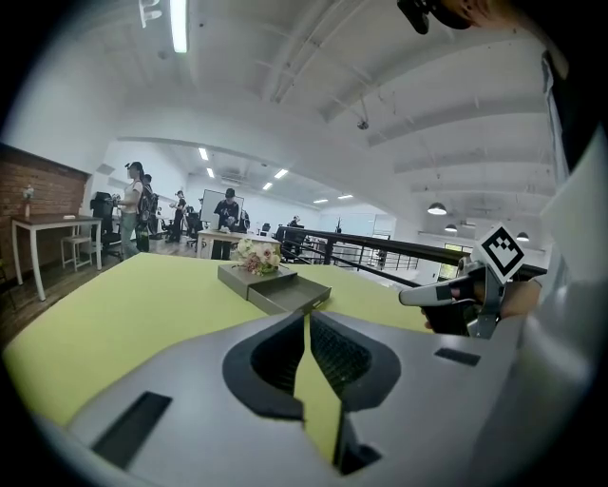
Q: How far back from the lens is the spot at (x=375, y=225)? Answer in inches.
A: 198.0 in
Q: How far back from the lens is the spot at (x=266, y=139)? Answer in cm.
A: 219.9 cm
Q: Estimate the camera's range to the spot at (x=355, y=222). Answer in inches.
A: 208.4 in
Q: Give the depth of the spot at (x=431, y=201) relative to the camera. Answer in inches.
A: 166.7 in
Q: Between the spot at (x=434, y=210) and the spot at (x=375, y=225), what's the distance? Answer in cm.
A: 225.0 cm
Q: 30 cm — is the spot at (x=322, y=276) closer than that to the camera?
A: no
